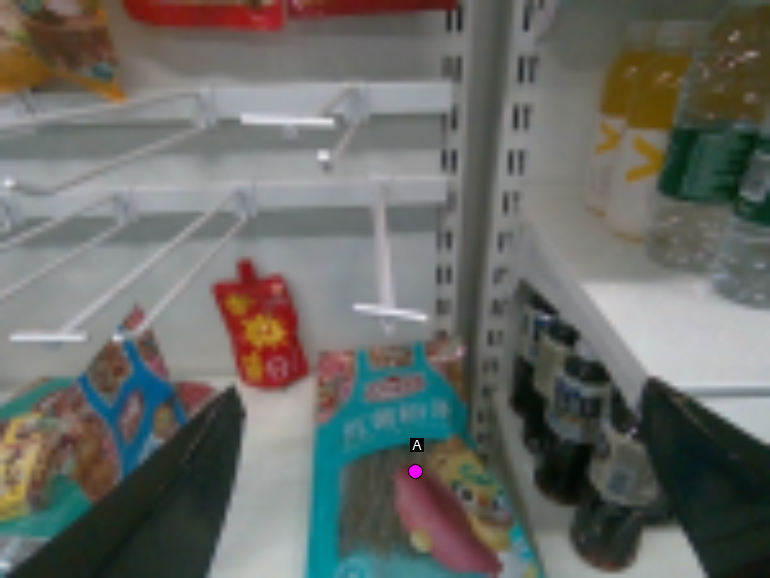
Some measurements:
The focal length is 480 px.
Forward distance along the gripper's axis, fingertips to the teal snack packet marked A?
23.9 cm.
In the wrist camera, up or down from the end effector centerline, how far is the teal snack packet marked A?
30.4 cm down.
